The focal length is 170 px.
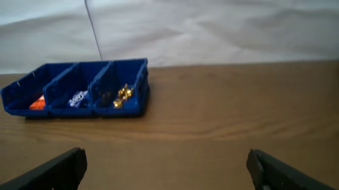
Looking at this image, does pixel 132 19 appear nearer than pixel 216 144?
No

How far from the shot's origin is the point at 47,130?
37.2 centimetres

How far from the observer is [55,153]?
316 mm

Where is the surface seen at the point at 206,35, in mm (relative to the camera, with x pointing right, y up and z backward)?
(115, 186, -526)

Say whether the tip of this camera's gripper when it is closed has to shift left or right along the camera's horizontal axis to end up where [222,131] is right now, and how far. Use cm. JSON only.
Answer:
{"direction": "right", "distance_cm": 9.8}

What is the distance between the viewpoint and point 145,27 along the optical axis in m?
0.523

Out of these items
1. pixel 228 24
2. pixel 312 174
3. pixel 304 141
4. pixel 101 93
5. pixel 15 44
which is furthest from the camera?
pixel 15 44

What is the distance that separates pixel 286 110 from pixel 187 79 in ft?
0.820

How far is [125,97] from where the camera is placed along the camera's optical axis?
1.416 feet

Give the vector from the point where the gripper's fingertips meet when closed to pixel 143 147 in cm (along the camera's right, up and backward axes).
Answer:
(-4.4, -5.9, -20.3)

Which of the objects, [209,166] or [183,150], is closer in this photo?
[209,166]

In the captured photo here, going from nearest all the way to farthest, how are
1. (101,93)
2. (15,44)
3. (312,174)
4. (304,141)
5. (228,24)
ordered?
(312,174) → (304,141) → (101,93) → (228,24) → (15,44)

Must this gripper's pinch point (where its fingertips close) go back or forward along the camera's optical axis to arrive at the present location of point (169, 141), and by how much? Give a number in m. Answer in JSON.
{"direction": "forward", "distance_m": 0.208}

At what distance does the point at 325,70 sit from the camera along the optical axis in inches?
18.76

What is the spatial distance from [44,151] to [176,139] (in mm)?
246

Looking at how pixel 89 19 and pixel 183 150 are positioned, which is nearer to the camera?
pixel 183 150

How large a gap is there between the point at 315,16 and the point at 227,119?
0.419 meters

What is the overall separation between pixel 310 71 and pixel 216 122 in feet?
1.155

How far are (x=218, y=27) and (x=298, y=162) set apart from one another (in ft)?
1.315

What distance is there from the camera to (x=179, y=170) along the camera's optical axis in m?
0.257

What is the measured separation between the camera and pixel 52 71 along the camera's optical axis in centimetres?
48.5

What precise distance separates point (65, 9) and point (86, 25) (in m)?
0.069

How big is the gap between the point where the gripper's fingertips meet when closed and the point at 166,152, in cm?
19.7

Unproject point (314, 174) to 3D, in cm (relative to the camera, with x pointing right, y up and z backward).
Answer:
(19.8, -10.6, -23.4)

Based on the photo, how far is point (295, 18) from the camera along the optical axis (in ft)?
1.583

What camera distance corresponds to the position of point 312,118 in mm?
322

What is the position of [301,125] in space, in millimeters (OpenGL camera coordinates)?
(237, -52, -308)
